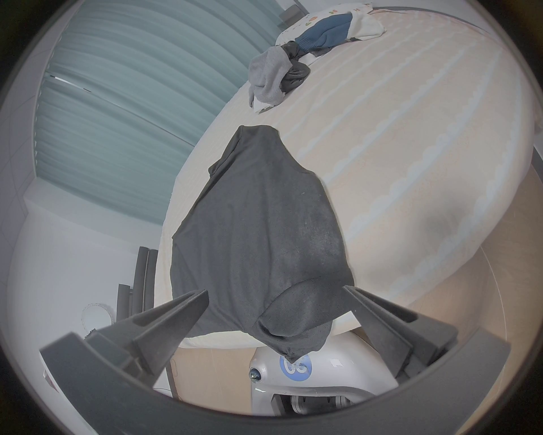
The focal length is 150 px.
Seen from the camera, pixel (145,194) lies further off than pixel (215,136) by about 990 mm.
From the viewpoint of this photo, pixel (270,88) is 313 mm away.
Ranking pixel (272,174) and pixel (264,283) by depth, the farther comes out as pixel (272,174).
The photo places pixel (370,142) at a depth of 157 mm.
